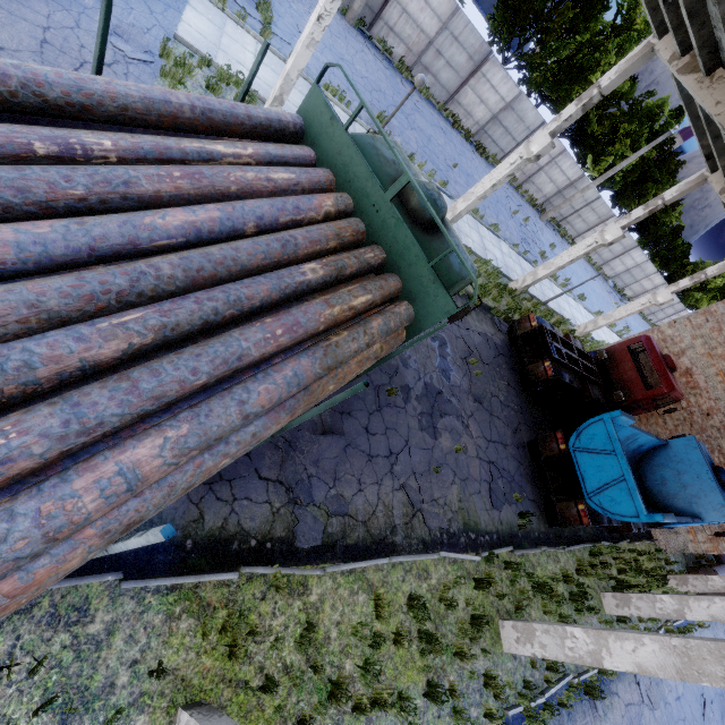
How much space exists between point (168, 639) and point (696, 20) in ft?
45.6

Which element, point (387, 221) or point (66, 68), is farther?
point (66, 68)

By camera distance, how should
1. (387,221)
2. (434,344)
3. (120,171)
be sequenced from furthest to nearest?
(434,344)
(387,221)
(120,171)

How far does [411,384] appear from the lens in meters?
9.88

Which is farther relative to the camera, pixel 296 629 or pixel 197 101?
pixel 296 629

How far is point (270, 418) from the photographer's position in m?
3.05

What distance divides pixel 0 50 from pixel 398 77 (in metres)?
18.7

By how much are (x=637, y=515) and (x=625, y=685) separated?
19.8 ft

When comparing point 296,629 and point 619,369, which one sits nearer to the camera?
point 296,629

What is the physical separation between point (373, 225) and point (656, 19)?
33.8 ft

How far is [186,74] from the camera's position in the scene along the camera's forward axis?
850 cm

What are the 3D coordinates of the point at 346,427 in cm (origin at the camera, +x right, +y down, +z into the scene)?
(-35, 141, 783)

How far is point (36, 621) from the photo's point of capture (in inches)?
157

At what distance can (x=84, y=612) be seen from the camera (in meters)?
4.24

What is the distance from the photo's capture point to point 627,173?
2991cm

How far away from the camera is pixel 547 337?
13531 mm

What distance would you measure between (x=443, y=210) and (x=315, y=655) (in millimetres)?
7194

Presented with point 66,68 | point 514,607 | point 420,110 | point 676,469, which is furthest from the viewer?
point 420,110

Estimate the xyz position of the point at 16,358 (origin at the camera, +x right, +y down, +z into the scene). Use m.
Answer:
(-1.82, -0.02, 1.91)

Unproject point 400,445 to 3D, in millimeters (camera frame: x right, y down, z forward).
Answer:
(908, 1992, 8672)

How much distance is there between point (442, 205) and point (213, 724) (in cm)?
711

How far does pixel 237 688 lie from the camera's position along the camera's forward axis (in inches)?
192

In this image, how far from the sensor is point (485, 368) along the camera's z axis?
42.2 feet
